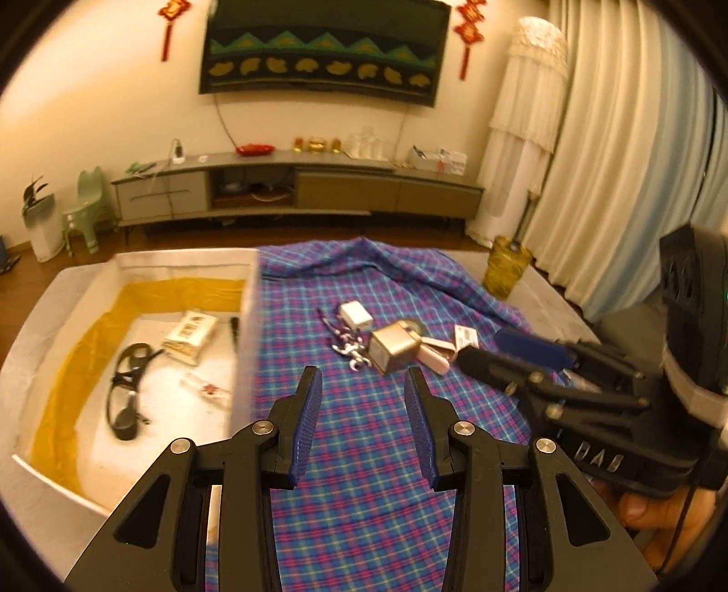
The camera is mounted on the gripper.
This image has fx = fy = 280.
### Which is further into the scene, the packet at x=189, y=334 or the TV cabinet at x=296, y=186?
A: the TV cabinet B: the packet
A

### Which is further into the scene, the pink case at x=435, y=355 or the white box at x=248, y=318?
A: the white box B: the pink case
B

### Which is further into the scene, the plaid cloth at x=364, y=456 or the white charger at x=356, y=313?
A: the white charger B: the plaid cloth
A

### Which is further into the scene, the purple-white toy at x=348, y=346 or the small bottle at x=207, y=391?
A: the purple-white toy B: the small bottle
A

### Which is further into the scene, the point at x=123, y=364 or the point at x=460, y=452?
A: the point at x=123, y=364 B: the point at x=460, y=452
A

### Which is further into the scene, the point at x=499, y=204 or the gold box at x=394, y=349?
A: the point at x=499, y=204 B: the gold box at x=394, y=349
A

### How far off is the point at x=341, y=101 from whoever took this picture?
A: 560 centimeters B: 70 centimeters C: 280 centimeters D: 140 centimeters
D

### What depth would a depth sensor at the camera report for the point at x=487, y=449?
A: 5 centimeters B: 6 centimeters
B

